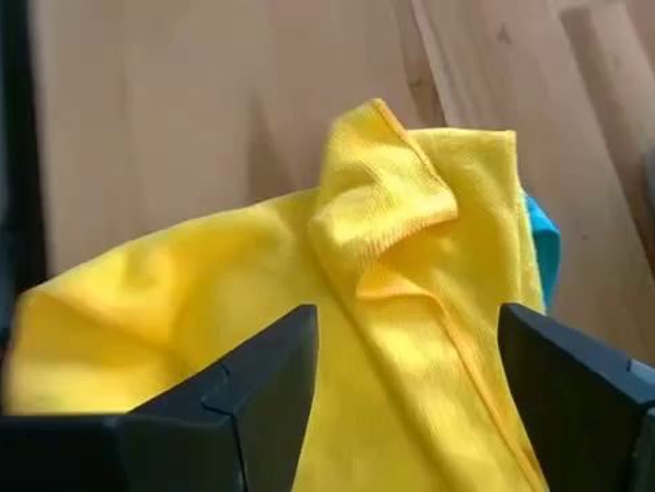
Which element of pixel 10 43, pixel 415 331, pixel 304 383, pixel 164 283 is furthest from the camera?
pixel 10 43

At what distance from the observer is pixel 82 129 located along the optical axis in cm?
27.1

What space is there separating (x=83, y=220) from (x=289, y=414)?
222 millimetres

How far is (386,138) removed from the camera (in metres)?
0.217

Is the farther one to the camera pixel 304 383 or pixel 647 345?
pixel 647 345

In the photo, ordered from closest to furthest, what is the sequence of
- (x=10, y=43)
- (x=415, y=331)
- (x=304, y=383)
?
(x=304, y=383)
(x=415, y=331)
(x=10, y=43)

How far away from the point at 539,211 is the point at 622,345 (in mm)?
82

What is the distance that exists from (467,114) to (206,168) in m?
0.153

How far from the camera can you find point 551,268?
22.3 centimetres

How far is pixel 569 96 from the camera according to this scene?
250 mm

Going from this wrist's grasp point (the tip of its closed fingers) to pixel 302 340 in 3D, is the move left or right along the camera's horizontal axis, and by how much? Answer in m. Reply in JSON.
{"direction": "left", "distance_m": 0.026}

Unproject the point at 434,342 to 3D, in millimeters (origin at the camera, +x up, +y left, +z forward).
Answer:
(-42, -47, 189)

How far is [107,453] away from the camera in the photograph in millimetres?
37

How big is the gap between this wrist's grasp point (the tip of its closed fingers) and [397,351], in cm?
8.2

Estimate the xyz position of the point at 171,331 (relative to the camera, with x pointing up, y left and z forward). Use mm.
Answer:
(-40, 73, 217)

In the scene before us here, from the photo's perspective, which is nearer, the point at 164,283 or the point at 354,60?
the point at 164,283

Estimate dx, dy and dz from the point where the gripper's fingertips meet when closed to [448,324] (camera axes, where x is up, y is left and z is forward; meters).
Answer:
(-0.016, -0.033, 0.085)

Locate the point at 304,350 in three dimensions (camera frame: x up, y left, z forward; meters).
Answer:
(-0.021, 0.004, 0.090)

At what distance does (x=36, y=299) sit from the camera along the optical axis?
19.8 centimetres

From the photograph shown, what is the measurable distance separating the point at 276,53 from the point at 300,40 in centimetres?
1.7

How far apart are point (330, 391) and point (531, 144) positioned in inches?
6.95

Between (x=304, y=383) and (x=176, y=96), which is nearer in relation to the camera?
(x=304, y=383)

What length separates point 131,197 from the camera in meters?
0.258

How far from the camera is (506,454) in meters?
0.181

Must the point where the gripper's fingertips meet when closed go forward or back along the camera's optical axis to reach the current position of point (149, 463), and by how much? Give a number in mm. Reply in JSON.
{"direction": "back", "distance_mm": 67}

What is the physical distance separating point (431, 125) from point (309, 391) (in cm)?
19.8

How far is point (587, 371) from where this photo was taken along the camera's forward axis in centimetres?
6.6
